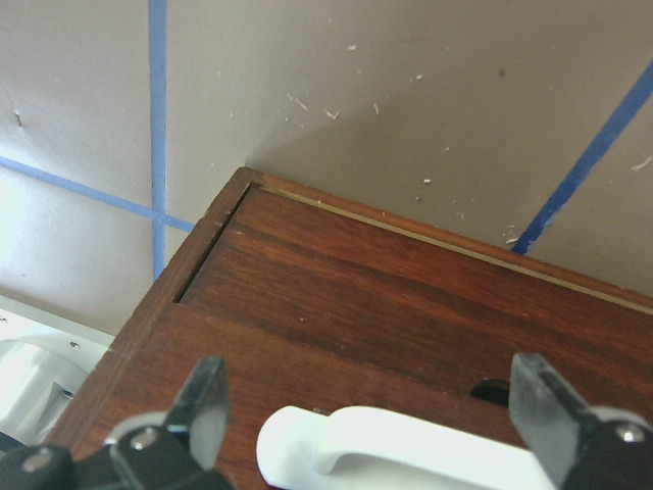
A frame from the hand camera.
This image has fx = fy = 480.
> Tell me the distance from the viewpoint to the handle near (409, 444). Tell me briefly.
Maybe 0.171 m.
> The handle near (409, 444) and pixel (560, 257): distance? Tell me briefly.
0.176 m or so.
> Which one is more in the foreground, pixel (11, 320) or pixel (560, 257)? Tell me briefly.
Pixel (560, 257) sits closer.
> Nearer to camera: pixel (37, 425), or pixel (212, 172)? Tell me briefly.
I'd say pixel (212, 172).
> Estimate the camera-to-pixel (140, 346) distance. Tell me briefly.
Looks like 0.196 m.
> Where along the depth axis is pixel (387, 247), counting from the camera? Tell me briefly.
It's roughly 0.276 m from the lens.
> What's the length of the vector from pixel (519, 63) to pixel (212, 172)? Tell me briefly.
The distance is about 0.192 m.
